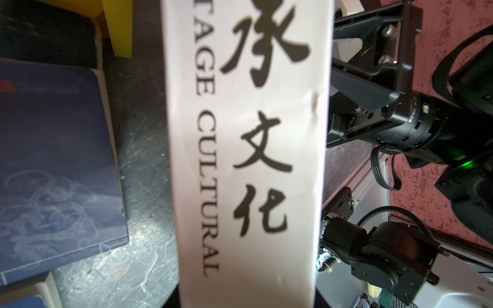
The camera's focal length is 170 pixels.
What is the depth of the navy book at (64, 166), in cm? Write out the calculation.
Actual span ≈ 13.1 cm
Endpoints: (64, 66), (64, 264)
Apparent span = 264 - 66 = 198 px
Distance from the camera = focal length · actual span / apparent span = 170 · 13.1 / 198 = 11.2 cm
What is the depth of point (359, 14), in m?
0.118
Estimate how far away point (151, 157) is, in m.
0.169
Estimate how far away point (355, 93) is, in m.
0.114
